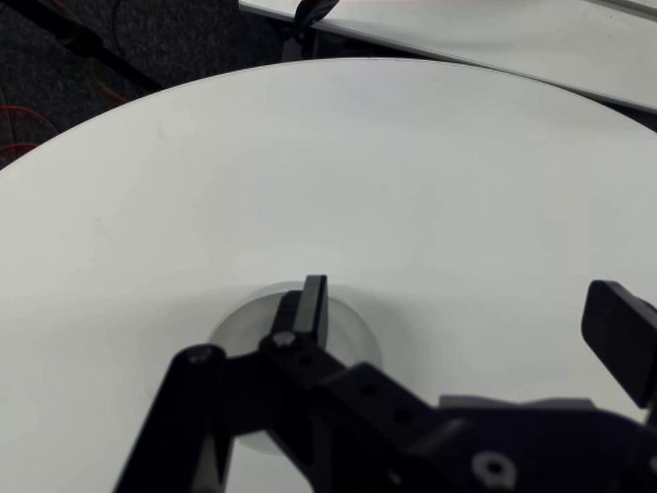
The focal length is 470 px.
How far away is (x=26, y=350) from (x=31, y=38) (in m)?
0.896

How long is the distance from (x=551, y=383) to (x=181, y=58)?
1.009 metres

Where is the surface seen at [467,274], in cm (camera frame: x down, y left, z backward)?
(2.7, -13.8, -45.5)

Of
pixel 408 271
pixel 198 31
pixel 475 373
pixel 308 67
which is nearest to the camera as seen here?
pixel 308 67

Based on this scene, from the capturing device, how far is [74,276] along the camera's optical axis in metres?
0.434

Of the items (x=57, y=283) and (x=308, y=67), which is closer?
(x=308, y=67)

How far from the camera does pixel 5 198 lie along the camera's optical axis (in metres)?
0.413

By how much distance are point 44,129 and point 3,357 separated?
2.690 ft

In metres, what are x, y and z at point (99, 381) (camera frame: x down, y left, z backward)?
(0.130, 0.219, -0.462)

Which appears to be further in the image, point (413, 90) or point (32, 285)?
point (32, 285)

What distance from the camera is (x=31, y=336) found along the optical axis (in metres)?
0.446

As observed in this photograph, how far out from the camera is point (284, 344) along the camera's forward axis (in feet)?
0.380

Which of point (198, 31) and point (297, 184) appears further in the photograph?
point (198, 31)

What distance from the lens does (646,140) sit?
42.6 cm

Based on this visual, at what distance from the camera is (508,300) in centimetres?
46.5

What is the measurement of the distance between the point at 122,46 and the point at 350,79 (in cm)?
88.6

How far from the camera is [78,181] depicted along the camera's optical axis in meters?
0.413

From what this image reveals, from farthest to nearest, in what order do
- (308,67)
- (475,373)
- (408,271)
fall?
(475,373) → (408,271) → (308,67)

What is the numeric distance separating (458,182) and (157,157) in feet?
0.883

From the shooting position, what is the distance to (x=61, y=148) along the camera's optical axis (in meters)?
0.406

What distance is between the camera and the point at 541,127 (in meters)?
0.418

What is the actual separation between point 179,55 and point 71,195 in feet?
2.578

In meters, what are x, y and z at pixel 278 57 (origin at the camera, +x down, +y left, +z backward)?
(-0.438, 0.115, -1.094)
